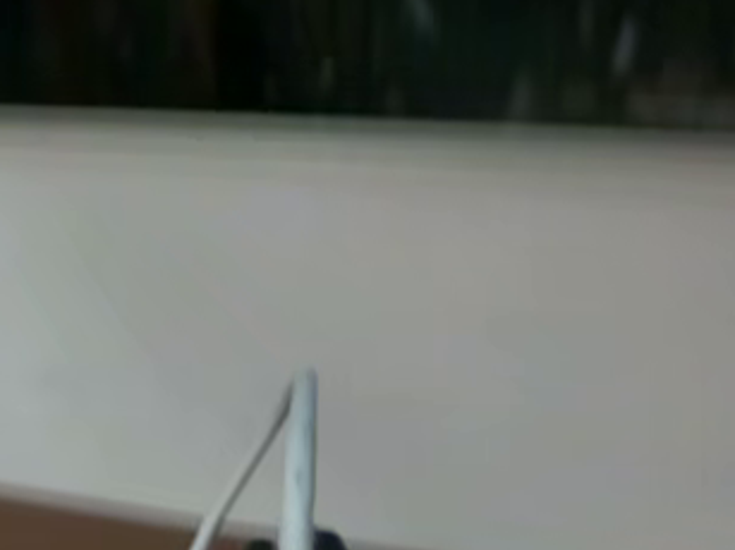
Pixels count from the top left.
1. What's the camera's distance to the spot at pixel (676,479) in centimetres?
About 64.1 cm.
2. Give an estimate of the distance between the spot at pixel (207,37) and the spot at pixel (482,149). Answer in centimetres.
About 24.8 cm.
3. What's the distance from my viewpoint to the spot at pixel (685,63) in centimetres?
About 61.1 cm.
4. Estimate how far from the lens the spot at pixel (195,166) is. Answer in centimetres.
About 59.8 cm.
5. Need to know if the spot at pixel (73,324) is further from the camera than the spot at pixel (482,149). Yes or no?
Yes.
